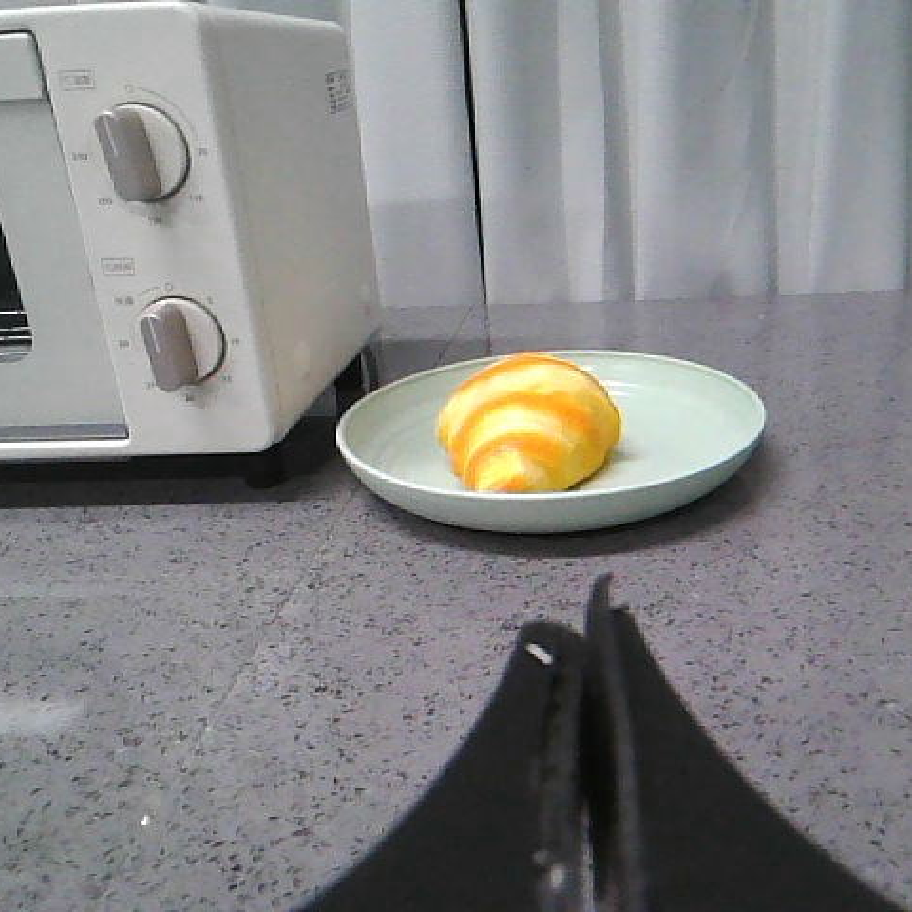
What lateral offset do the fingertips have to make up to be aligned with the plate at column 692, row 418? [centimetres] Reply in plain English.
=> Should be 6.0 cm right.
What lateral offset do the fingertips have to make up to be aligned with the bread at column 532, row 422? [centimetres] Reply in plain English.
=> Should be 1.7 cm left.
How much further along its pointing direction must the tool tip go to reach the level of the bread at column 532, row 422? [centimetres] Reply in plain English.
=> The bread at column 532, row 422 is 27.2 cm ahead.
Question for the scene: gripper goes 60 cm ahead in its facing direction — is the plate at column 692, row 418 still beyond it? (Y/N)
=> N.
